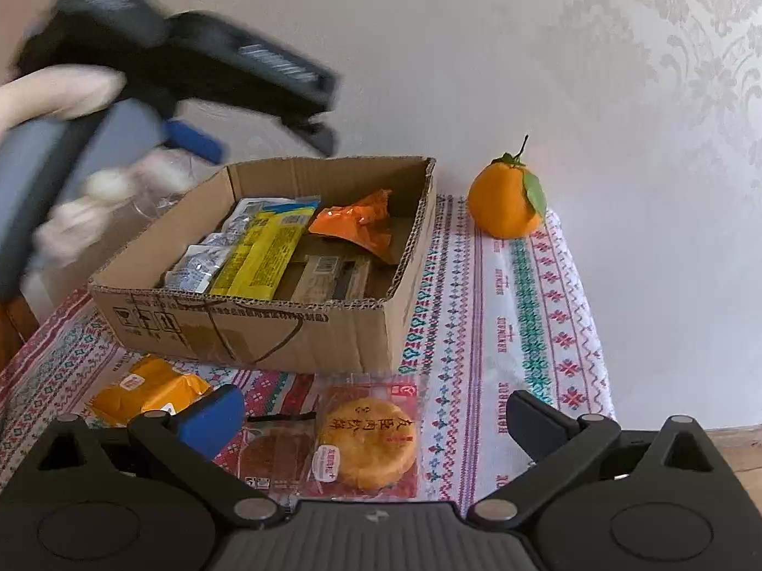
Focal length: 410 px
1. If you trim the photo inward from its right edge, which gets cut off first, the leaf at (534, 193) or the round pastry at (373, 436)? Return JSON.
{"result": "the leaf"}
2. Is the sign of range_to(the round pastry) minus range_to(the orange fruit at (507, 201)) positive or negative? Return JSON.
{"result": "negative"}
3. Would it be accurate to say the leaf is farther from the camera than the round pastry? Return JSON.
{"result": "yes"}
4. If the camera image were flipped horizontally, on which side of the orange fruit at (507, 201) would the round pastry appear, left or right? Return JSON.
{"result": "right"}
